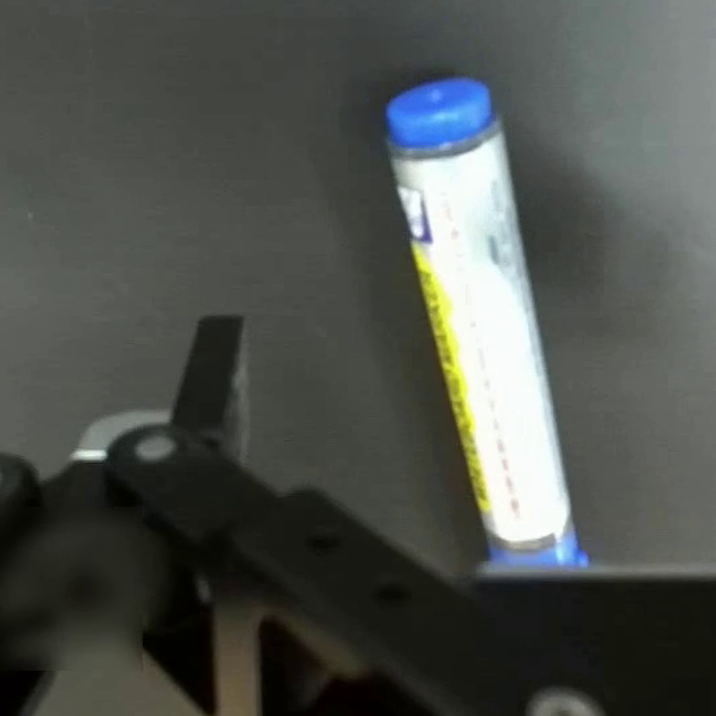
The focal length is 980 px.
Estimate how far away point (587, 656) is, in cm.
7.8
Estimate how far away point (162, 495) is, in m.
0.11
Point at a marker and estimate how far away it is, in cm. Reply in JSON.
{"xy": [442, 123], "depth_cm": 15.7}
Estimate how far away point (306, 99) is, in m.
0.17
